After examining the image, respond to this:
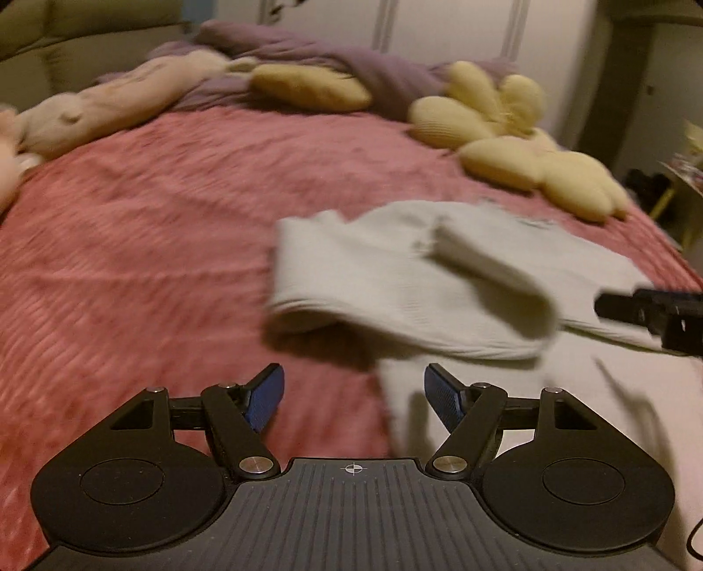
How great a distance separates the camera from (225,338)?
192 mm

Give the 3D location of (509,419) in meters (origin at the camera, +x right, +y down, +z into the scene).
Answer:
(0.048, 0.040, 0.088)

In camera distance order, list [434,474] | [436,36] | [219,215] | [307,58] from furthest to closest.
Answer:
[436,36], [307,58], [219,215], [434,474]

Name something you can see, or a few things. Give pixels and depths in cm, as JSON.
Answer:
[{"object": "pink bed", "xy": [154, 219], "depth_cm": 28.1}]

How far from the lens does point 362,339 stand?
0.204 metres

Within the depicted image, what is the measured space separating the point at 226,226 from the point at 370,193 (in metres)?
0.178

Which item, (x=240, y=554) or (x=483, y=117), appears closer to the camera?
(x=240, y=554)

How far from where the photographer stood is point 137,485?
4.6cm

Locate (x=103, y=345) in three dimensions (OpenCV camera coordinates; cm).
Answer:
(-16.1, 3.6, 16.6)

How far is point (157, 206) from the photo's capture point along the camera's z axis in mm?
299

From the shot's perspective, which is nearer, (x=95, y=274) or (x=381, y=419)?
(x=381, y=419)

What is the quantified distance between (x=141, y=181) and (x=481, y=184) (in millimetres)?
488

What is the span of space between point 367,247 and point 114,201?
1.000 ft

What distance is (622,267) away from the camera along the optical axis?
0.343 m

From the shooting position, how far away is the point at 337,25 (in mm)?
1583

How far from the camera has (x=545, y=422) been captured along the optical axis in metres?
0.070

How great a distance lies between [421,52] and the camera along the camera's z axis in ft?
5.331

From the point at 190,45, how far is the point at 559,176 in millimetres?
1126
